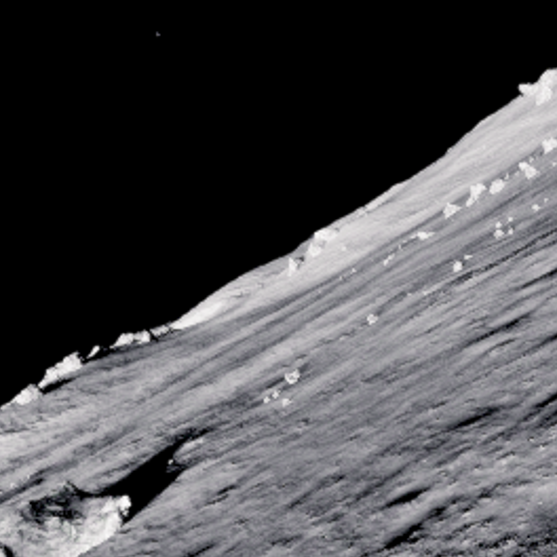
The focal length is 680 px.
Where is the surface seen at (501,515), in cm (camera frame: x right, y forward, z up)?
(227, 634, -242)

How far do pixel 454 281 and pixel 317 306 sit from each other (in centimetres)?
2662

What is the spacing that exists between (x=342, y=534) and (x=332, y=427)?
6432 mm

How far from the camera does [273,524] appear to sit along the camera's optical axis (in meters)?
10.8

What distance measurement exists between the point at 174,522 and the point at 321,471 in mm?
5479

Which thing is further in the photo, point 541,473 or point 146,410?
point 146,410

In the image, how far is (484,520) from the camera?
6.48 m

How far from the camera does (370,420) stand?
1328cm

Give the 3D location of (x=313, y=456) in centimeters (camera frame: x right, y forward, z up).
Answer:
(73, 1343, -369)

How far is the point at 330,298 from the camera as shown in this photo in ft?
169

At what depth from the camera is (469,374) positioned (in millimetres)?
11951

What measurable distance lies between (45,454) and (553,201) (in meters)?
49.1

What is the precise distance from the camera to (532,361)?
409 inches

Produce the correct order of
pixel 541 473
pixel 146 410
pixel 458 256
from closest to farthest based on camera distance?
1. pixel 541 473
2. pixel 458 256
3. pixel 146 410

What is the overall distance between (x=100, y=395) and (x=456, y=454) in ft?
255

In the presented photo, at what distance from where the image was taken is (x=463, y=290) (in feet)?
71.0

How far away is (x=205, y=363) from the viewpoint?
5907 centimetres

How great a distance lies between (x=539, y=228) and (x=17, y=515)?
1961cm

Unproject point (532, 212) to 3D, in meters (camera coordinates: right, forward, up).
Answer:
(11.56, 30.25, 2.86)

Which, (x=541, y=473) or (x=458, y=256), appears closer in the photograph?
(x=541, y=473)

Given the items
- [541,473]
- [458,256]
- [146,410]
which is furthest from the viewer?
[146,410]

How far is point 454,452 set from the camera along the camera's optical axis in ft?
28.7
